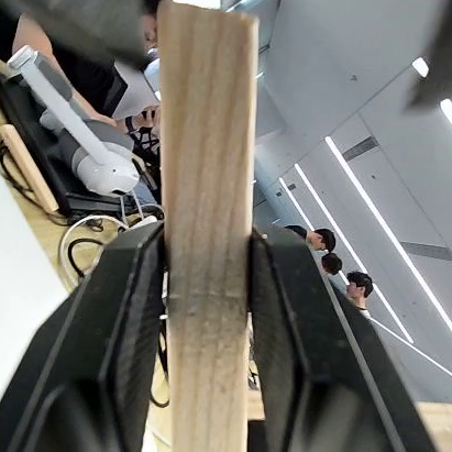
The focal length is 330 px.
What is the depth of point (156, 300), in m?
0.086
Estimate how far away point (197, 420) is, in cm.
10.2
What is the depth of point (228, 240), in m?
0.088
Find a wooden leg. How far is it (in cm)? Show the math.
Location: (206, 200)
Edge pixels: (165, 226), (251, 226)
Size in pixels = 251 - 165 = 86 px
Actual size ≈ 2.3 cm
Depth = focal length · actual size / size in pixels = 330 · 2.3 / 86 = 8.8 cm
